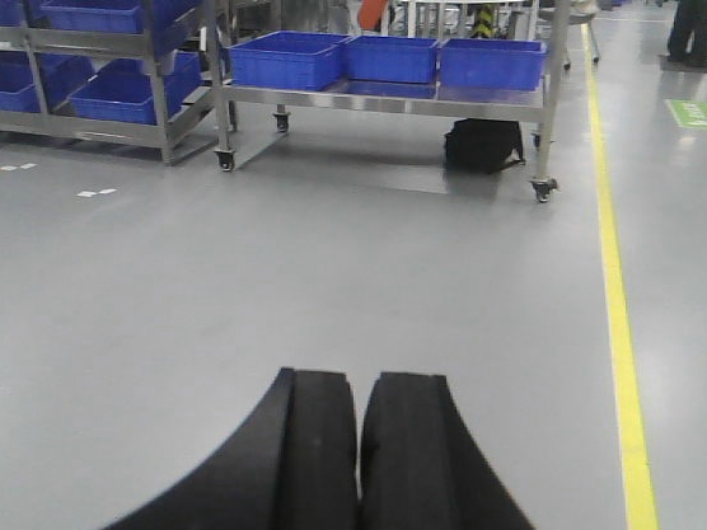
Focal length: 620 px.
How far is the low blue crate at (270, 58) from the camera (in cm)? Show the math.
Physical size ~ 51.0 cm
Edges: (230, 55), (343, 64)
Size in the image = sqrt((343 - 230)**2 + (64 - 55)**2) = 113 px
Depth = focal length * physical size / size in the image = 620 * 51.0 / 113 = 279.8 cm
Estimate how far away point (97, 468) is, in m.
1.299
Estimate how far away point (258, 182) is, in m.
2.760
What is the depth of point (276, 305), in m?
1.854
